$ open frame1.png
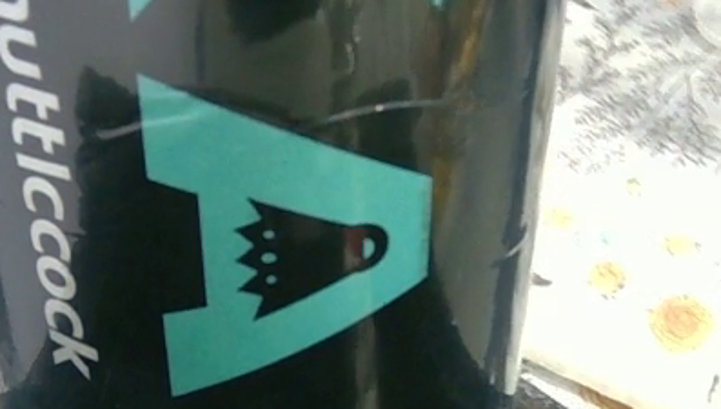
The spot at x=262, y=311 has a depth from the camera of 7 cm.
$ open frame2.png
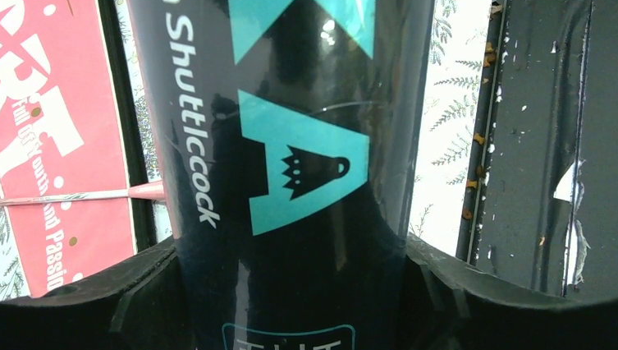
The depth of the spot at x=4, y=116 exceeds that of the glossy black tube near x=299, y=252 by 30 cm.
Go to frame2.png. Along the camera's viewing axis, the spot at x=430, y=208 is 28 cm out.
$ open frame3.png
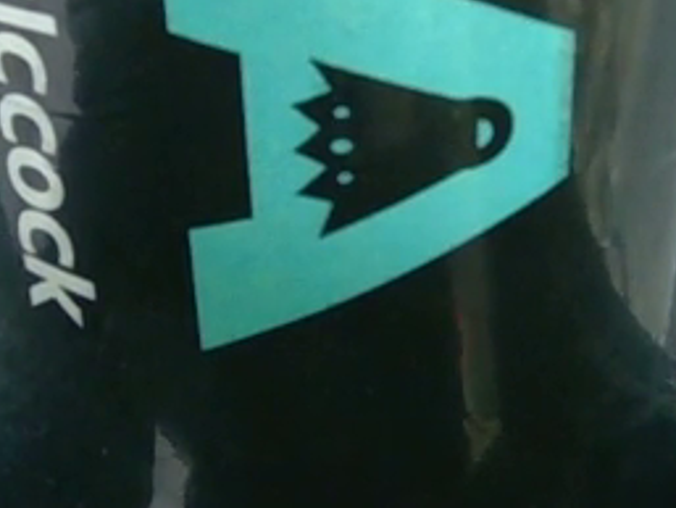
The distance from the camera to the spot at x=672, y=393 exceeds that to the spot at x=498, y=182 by 2 cm.
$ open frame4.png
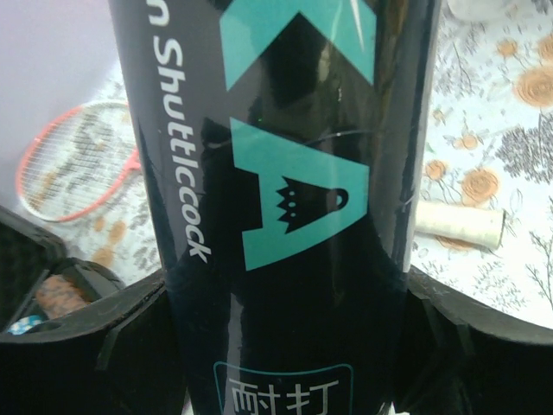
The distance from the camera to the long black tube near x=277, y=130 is 6 cm.
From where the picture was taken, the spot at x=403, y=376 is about 11 cm away.
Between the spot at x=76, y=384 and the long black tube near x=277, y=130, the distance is 5 cm.
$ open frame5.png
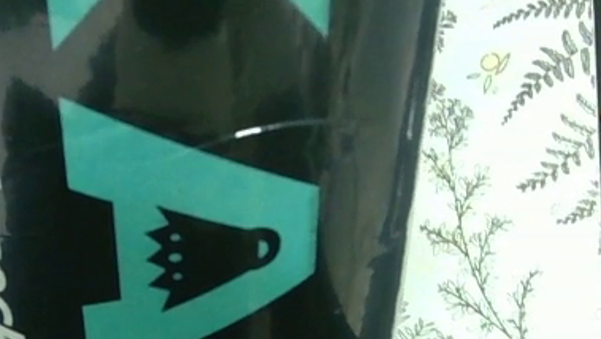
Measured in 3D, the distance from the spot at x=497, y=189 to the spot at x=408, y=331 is 7 cm.
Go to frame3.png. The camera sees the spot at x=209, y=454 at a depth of 8 cm.
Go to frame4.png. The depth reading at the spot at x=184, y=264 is 8 cm.
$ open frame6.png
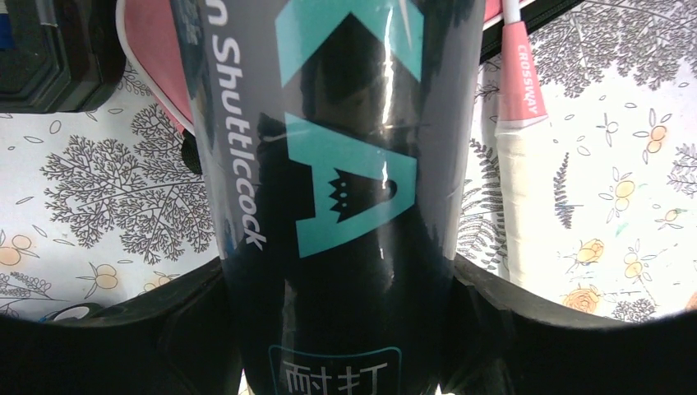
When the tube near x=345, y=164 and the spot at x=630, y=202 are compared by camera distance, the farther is the spot at x=630, y=202.
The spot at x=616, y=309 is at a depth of 24 cm.
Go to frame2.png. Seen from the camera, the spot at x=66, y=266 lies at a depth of 31 cm.
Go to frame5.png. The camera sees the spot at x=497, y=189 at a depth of 29 cm.
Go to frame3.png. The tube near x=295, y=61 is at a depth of 6 cm.
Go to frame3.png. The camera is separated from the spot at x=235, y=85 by 6 cm.
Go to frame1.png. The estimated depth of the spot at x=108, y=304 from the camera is 7 cm.
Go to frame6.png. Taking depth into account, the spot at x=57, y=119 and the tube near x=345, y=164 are 18 cm apart.
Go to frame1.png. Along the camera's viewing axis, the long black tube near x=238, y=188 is 6 cm out.
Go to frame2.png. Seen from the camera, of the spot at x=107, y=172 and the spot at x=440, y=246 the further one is the spot at x=107, y=172.
